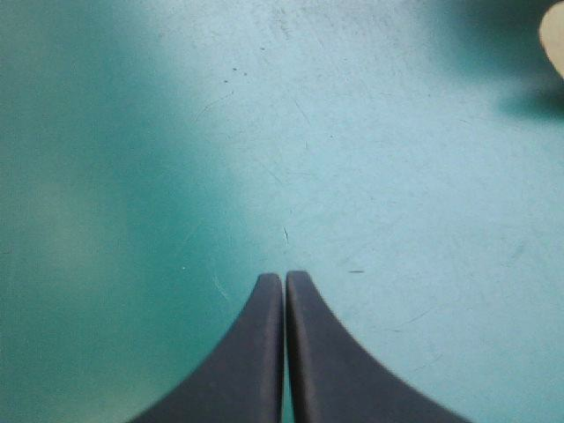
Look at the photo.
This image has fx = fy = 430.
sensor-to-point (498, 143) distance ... 302 millimeters.
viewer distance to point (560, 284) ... 260 millimeters.
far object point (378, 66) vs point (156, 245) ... Point (378, 66).
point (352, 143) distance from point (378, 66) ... 72 millimeters.
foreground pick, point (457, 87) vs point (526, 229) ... Point (526, 229).
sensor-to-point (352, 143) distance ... 311 millimeters.
